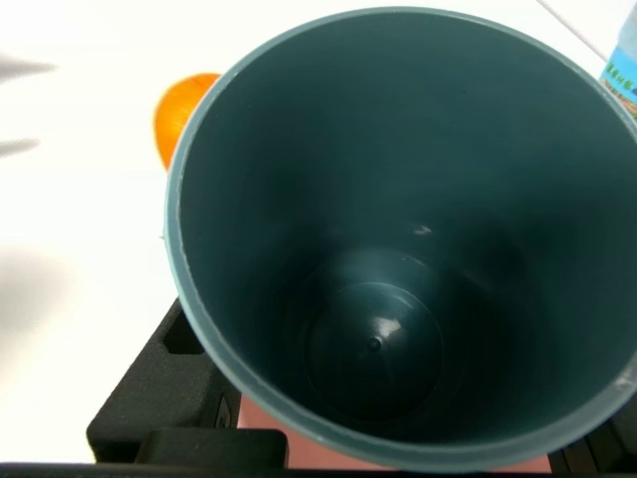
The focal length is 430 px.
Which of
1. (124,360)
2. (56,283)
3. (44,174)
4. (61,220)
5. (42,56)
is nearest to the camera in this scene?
(124,360)

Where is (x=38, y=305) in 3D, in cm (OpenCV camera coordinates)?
(-16.7, 4.0, 26.5)

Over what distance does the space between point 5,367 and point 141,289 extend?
78 millimetres

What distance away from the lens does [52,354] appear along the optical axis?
0.24m

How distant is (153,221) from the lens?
30.3cm

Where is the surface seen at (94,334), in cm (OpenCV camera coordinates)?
(-12.8, 5.5, 25.2)

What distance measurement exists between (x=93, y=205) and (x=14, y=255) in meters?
0.06

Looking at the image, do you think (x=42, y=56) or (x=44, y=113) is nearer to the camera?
(x=44, y=113)

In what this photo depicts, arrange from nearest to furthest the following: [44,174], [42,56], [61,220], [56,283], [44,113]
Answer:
[56,283], [61,220], [44,174], [44,113], [42,56]

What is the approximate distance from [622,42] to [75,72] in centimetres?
44.0

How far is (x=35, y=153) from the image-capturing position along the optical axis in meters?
0.35

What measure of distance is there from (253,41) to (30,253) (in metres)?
0.29

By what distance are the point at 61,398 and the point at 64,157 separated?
0.641ft

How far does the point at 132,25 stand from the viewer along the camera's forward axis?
46.5 cm

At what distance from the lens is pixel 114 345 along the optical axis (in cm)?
24.8

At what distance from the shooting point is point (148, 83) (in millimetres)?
401

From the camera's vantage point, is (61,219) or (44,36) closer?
(61,219)

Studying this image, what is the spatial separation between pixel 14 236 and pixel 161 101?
133 mm

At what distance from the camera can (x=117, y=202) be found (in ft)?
1.03

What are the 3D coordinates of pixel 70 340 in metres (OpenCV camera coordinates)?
(-0.140, 0.058, 0.251)

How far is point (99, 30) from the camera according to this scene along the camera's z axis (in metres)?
0.46

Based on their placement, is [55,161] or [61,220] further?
[55,161]

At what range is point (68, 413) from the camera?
22.6 cm
